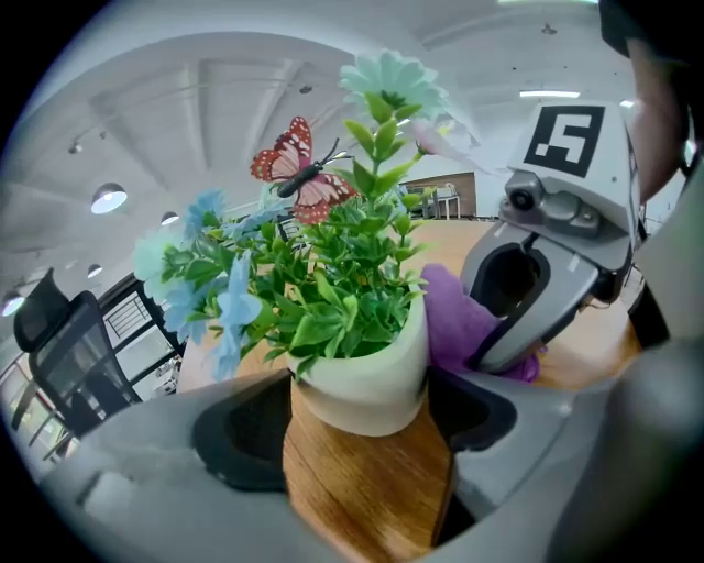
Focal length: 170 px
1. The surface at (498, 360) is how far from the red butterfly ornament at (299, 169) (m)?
0.157 m
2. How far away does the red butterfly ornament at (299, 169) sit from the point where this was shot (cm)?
6.6 cm
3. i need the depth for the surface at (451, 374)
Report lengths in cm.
7.0 cm
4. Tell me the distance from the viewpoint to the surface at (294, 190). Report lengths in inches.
2.7 in
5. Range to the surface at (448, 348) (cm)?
9.4 cm
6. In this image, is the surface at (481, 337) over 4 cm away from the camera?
Yep
